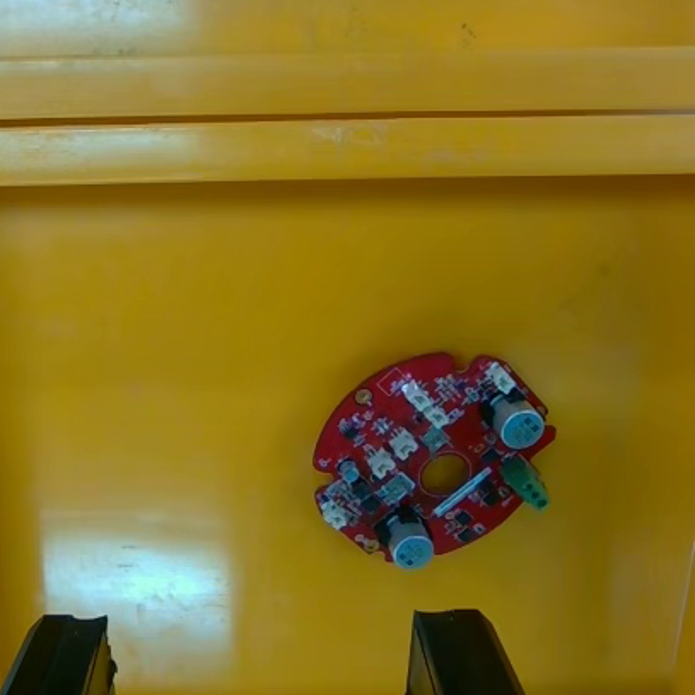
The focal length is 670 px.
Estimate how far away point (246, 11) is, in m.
0.23
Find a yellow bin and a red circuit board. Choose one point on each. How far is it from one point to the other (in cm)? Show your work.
Yellow bin: pixel (147, 149), depth ≈ 17.5 cm
Red circuit board: pixel (388, 444), depth ≈ 25.0 cm
Gap across the image ≈ 11.8 cm
Depth gap = 25.0 − 17.5 = 7.5 cm
Total distance = √(gap across the image² + depth gap²) = √(11.8² + 7.5²) = 14.0 cm
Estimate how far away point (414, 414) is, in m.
0.25
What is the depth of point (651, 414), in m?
0.26
